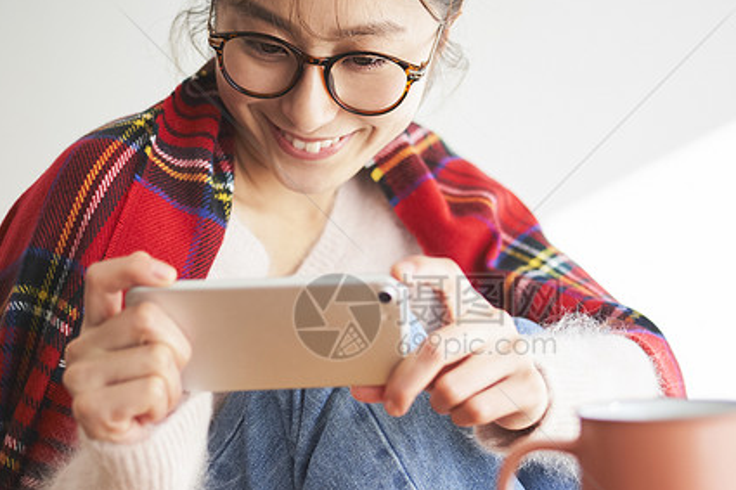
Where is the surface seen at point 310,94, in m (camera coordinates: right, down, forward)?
(-0.06, -0.15, 1.21)

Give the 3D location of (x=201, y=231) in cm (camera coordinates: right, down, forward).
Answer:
(-18, -1, 130)

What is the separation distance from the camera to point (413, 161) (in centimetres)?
142

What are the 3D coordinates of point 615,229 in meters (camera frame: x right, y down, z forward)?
(0.53, -0.03, 2.47)

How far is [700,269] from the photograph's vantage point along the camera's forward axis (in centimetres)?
249

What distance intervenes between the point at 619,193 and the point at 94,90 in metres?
1.11

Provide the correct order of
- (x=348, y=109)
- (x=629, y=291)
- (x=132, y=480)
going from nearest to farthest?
1. (x=132, y=480)
2. (x=348, y=109)
3. (x=629, y=291)

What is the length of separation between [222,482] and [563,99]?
1.61 metres

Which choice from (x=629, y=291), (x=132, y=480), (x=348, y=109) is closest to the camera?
(x=132, y=480)

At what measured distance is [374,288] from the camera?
859 millimetres

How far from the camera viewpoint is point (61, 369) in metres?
1.17

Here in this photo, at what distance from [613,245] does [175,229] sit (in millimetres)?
1393

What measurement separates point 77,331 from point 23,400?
0.09 meters

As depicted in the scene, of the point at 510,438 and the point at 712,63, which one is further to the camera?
the point at 712,63

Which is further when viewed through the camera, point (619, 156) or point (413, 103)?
point (619, 156)

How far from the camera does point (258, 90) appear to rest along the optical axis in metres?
1.24

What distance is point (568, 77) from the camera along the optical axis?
97.7 inches

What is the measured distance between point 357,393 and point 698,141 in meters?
1.75

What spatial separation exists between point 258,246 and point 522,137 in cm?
123

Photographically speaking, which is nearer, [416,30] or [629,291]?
[416,30]

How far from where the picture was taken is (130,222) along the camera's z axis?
1.26 meters

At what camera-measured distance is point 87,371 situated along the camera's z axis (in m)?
0.87

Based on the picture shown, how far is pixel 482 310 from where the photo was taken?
42.3 inches
